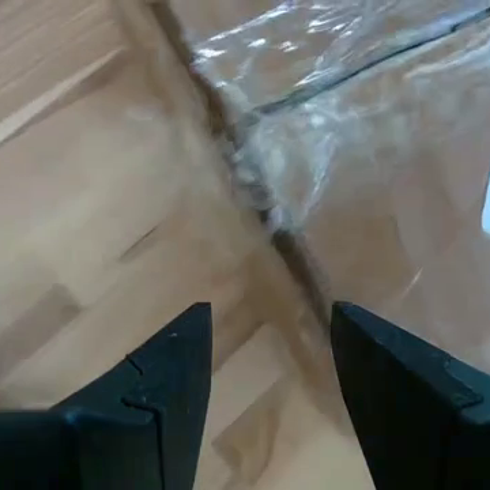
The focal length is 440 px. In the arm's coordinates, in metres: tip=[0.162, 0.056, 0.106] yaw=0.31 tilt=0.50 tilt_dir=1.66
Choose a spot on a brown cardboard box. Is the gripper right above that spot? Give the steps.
Brown cardboard box: pixel (376, 155)
Spot straight below the gripper: (230, 318)
Error right in the picture ≈ 0.078 m
Error up in the picture ≈ 0.085 m
Picture right, in the arm's axes = (cos(yaw), sin(yaw)) = (cos(0.31), sin(0.31)) = (0.952, 0.305)
Picture up, in the arm's axes = (-sin(yaw), cos(yaw)) = (-0.305, 0.952)
Move = error right · picture right + error up · picture up = 0.078 · (0.952, 0.305) + 0.085 · (-0.305, 0.952) = (0.048, 0.105) m
New position = tip + move = (0.162, 0.056) + (0.048, 0.105) = (0.210, 0.161) m
Distance to move = √(0.048² + 0.105²) = 0.115 m
Lined up (within 0.02 m)? 0.115 ≥ 0.02, so no
